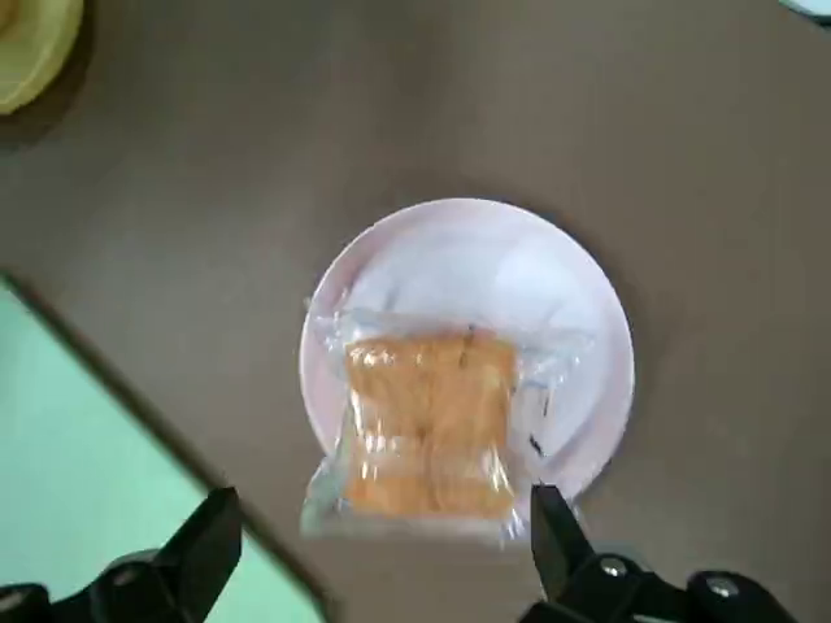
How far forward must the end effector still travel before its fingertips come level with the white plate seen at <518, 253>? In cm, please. 14.0
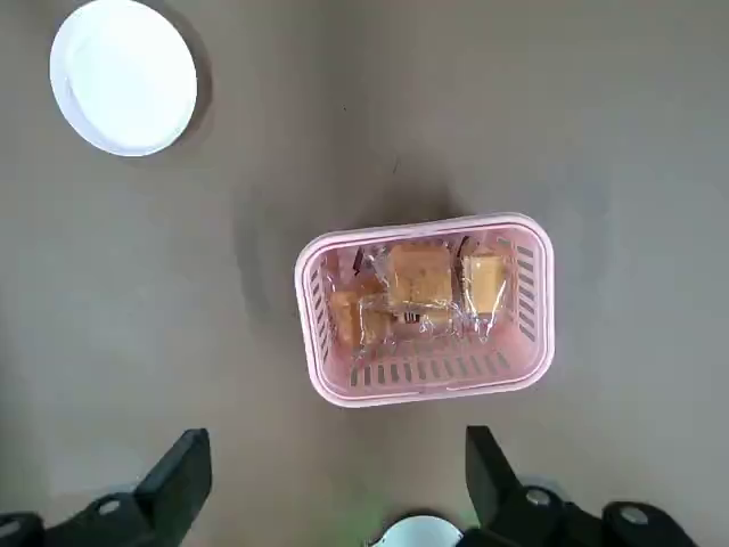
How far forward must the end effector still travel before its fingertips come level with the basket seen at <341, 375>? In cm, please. 37.2
